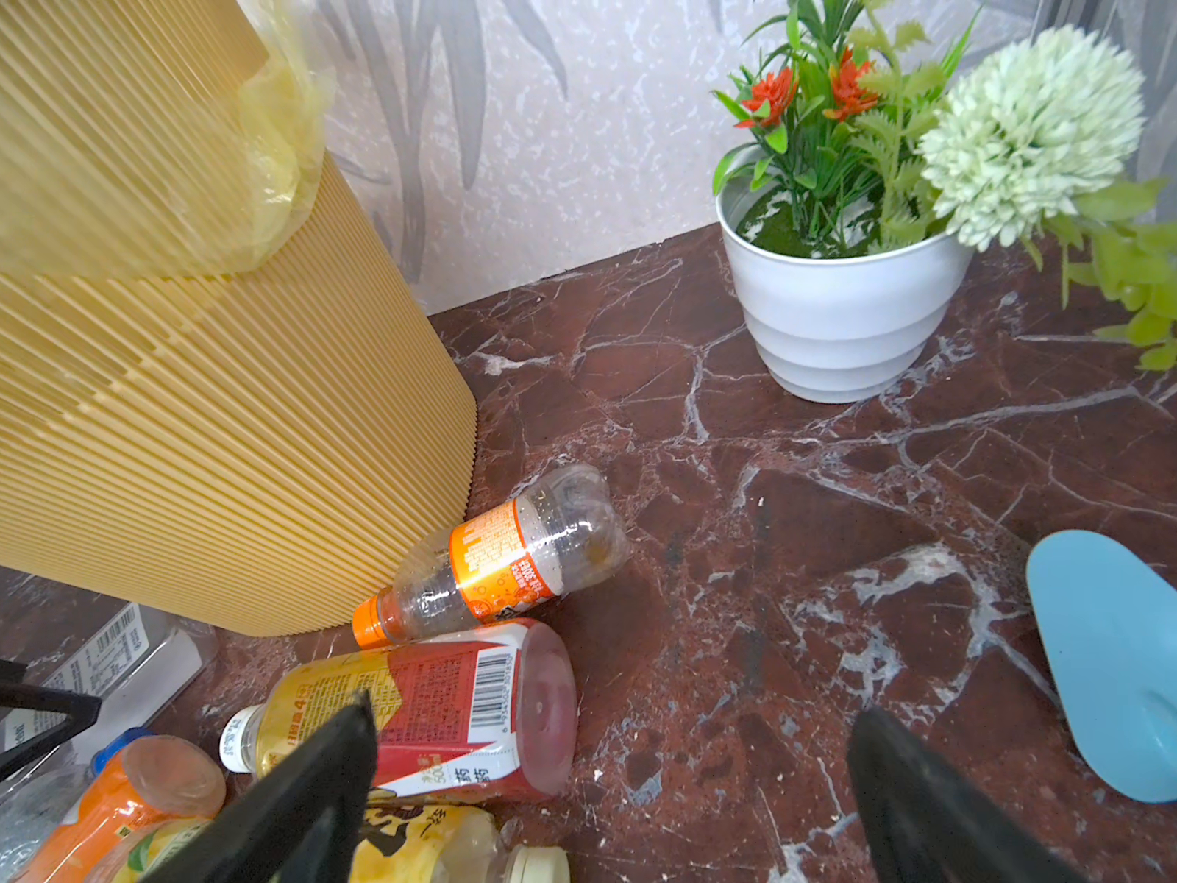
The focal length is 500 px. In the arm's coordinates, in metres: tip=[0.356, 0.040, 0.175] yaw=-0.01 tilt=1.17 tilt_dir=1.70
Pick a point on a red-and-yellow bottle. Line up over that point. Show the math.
Red-and-yellow bottle: at (445, 704)
Going straight down, the gripper lands at: (717, 812)
Error right in the picture ≈ -0.100 m
Error up in the picture ≈ 0.034 m
Picture right, in the arm's axes = (cos(yaw), sin(yaw)) = (cos(-0.01), sin(-0.01)) = (1.000, -0.010)
Picture up, in the arm's axes = (-sin(yaw), cos(yaw)) = (0.010, 1.000)
Move = error right × picture right + error up × picture up = -0.100 × (1.000, -0.010) + 0.034 × (0.010, 1.000) = (-0.100, 0.035) m
Goal = tip + move = (0.356, 0.040) + (-0.100, 0.035) = (0.256, 0.075) m
Distance to move = √((-0.100)² + 0.035²) = 0.106 m
Lined up before the move (within 0.02 m)? 0.106 ≥ 0.02, so no
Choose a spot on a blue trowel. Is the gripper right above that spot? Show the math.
Blue trowel: at (1170, 689)
Going straight down, the gripper lands at: (717, 812)
Error right in the picture ≈ 0.179 m
Error up in the picture ≈ 0.030 m
Picture right, in the arm's axes = (cos(yaw), sin(yaw)) = (cos(-0.01), sin(-0.01)) = (1.000, -0.010)
Picture up, in the arm's axes = (-sin(yaw), cos(yaw)) = (0.010, 1.000)
Move = error right × picture right + error up × picture up = 0.179 × (1.000, -0.010) + 0.030 × (0.010, 1.000) = (0.179, 0.028) m
Goal = tip + move = (0.356, 0.040) + (0.179, 0.028) = (0.535, 0.068) m
Distance to move = √(0.179² + 0.028²) = 0.181 m
Lined up (within 0.02 m)? 0.181 ≥ 0.02, so no
